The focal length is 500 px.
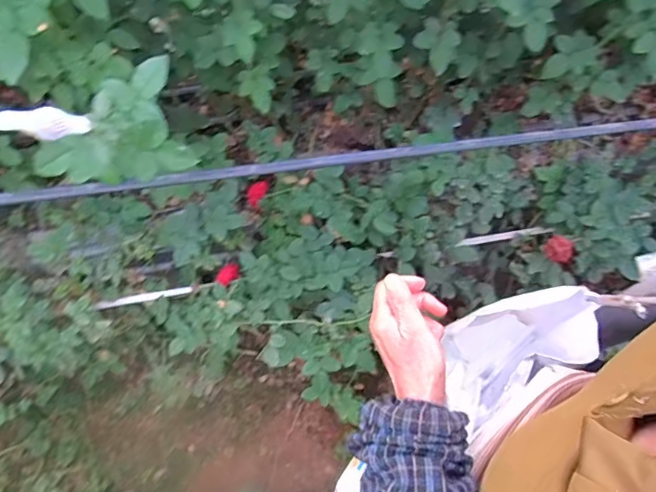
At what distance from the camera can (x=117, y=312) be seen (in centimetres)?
124.2

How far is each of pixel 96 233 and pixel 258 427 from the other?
64.1 cm

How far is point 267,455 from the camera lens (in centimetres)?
129.8

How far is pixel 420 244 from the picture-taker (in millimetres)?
1104

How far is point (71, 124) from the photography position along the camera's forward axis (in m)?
0.417

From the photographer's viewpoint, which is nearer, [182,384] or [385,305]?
[385,305]

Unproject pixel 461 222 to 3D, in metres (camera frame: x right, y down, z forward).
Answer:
(0.304, -0.053, 1.148)

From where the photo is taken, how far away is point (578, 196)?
110.6 cm

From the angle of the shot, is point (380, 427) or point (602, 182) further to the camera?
point (602, 182)

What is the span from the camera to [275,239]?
47.26 inches

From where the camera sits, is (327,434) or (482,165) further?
(327,434)

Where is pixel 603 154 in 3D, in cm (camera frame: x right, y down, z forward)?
(67.1, -22.2, 122.5)

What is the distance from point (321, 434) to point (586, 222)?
2.692ft

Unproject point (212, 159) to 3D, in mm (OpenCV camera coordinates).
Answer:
(-242, -181, 1052)

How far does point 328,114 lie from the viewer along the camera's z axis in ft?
4.082

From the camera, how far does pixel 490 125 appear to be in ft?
3.970

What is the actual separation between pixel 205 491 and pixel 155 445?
189 mm

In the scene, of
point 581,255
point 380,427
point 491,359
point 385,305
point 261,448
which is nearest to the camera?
point 380,427

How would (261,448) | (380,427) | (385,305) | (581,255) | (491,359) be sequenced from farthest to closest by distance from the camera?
(261,448) > (581,255) > (491,359) > (385,305) > (380,427)

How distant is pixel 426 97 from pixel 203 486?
110.4 centimetres

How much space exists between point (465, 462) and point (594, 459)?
0.216 m

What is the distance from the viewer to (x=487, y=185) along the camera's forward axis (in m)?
1.132

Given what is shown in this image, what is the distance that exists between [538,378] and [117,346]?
107.5 centimetres
